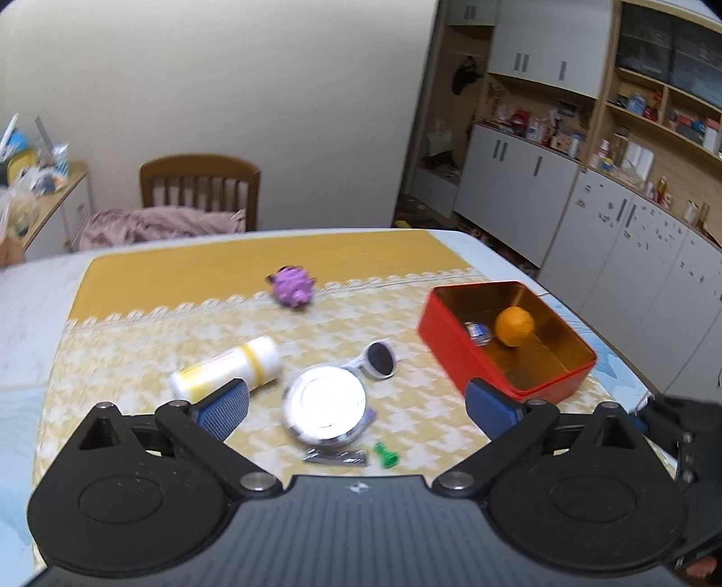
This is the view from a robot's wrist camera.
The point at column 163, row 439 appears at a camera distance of 7.9 centimeters.
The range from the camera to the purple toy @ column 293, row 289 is 41.7 centimeters.
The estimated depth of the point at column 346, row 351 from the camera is 39.1 centimeters.
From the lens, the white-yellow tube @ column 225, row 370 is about 28.3 centimeters away.
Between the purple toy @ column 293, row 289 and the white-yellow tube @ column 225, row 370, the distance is 15.9 centimeters.
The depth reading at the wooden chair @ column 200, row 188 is 103.2 centimeters.
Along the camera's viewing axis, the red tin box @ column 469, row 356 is 34.3 centimeters out.
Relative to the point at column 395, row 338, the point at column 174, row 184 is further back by 57.8 centimeters.
